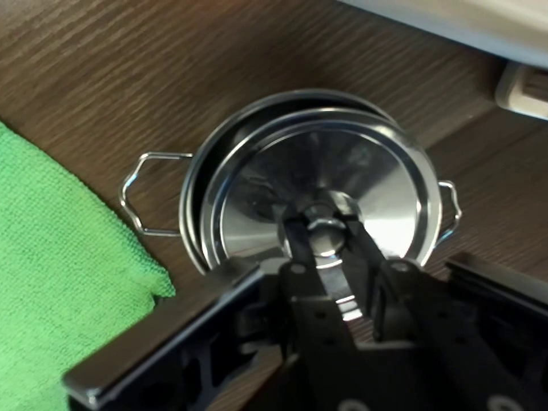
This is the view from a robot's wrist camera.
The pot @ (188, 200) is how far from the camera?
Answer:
Estimated at 0.175 m.
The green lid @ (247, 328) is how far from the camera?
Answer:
I can't tell, because I don't see any green lid.
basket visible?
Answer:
No.
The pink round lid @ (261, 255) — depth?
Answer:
I don't see a pink round lid.
